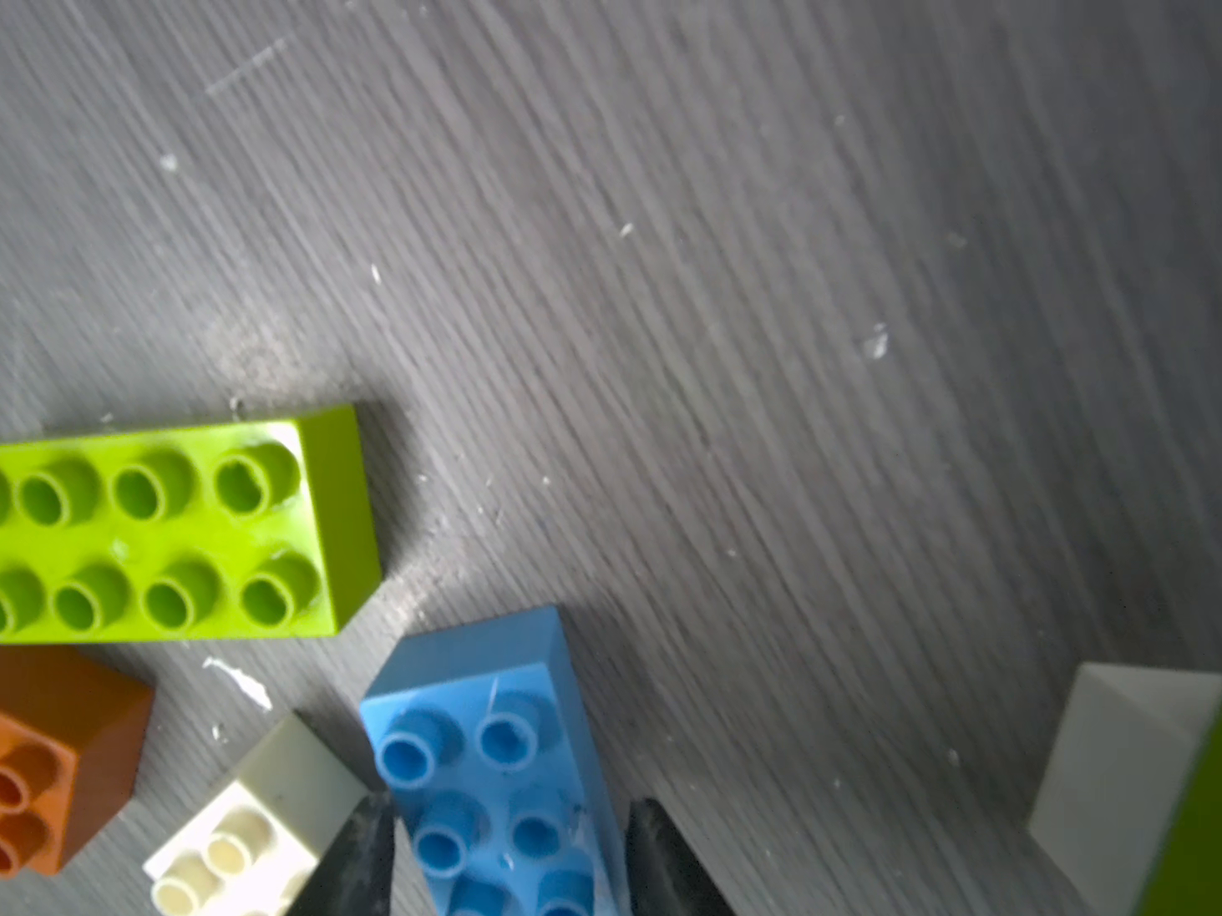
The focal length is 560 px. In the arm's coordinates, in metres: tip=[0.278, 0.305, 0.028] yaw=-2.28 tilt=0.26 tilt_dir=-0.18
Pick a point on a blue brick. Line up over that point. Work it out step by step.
Blue brick: at (475, 725)
Going straight down, the gripper lands at: (567, 828)
Offset right in the image ≈ -0.013 m
Offset up in the image ≈ 0.023 m
Image right, in the arm's axes = (cos(yaw), sin(yaw)) = (cos(-2.28), sin(-2.28)) = (-0.651, -0.759)
Image up, in the arm's axes = (-sin(yaw), cos(yaw)) = (0.759, -0.651)
Move = offset right × image right + offset up × image up = -0.013 × (-0.651, -0.759) + 0.023 × (0.759, -0.651) = (0.026, -0.005) m
New position = tip + move = (0.278, 0.305) + (0.026, -0.005) = (0.304, 0.300) m
Distance to move = √(0.026² + (-0.005)²) = 0.026 m
Lined up before the move (within 0.02 m)? 0.026 ≥ 0.02, so no
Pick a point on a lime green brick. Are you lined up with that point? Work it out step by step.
Lime green brick: at (185, 530)
Going straight down, the gripper lands at: (567, 828)
Offset right in the image ≈ -0.056 m
Offset up in the image ≈ 0.048 m
Image right, in the arm's axes = (cos(yaw), sin(yaw)) = (cos(-2.28), sin(-2.28)) = (-0.651, -0.759)
Image up, in the arm's axes = (-sin(yaw), cos(yaw)) = (0.759, -0.651)
Move = offset right × image right + offset up × image up = -0.056 × (-0.651, -0.759) + 0.048 × (0.759, -0.651) = (0.073, 0.011) m
New position = tip + move = (0.278, 0.305) + (0.073, 0.011) = (0.351, 0.316) m
Distance to move = √(0.073² + 0.011²) = 0.074 m
Lined up (within 0.02 m)? 0.074 ≥ 0.02, so no
